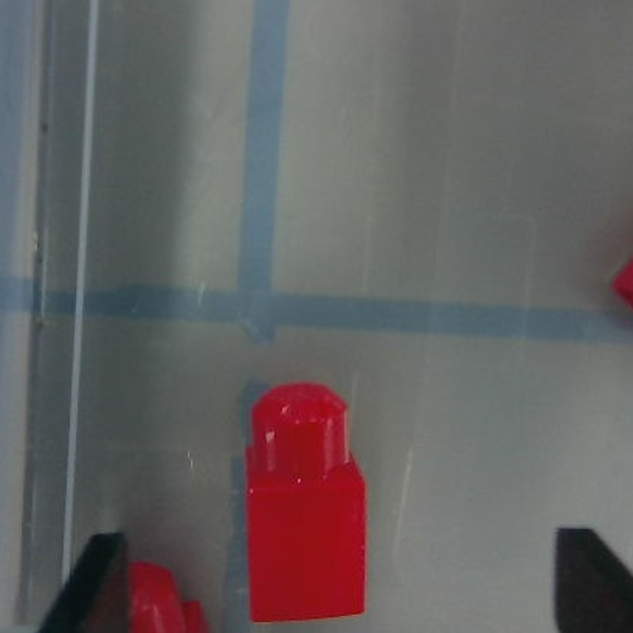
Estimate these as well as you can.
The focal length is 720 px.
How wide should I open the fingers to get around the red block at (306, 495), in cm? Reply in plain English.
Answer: To grasp the red block at (306, 495), the gripper must open about 3.0 centimeters.
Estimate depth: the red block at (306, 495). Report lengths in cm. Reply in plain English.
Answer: The red block at (306, 495) is at a depth of 18.2 centimeters.
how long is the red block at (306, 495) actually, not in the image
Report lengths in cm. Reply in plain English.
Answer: The overall length of the red block at (306, 495) works out to 6.1 centimeters.
